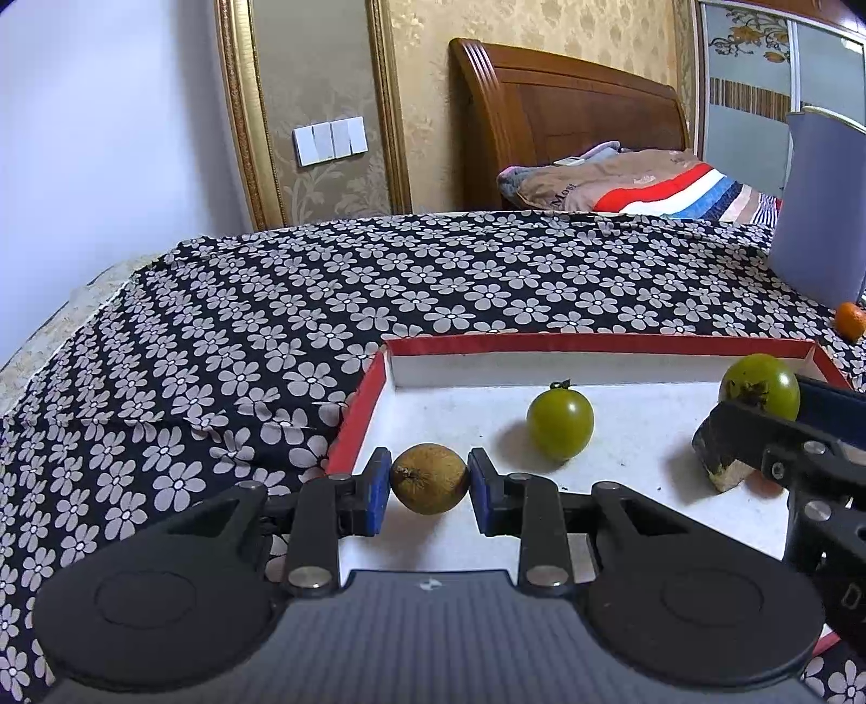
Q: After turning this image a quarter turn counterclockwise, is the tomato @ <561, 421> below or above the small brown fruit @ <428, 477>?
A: Above.
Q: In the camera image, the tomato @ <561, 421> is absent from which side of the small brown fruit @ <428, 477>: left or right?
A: Left.
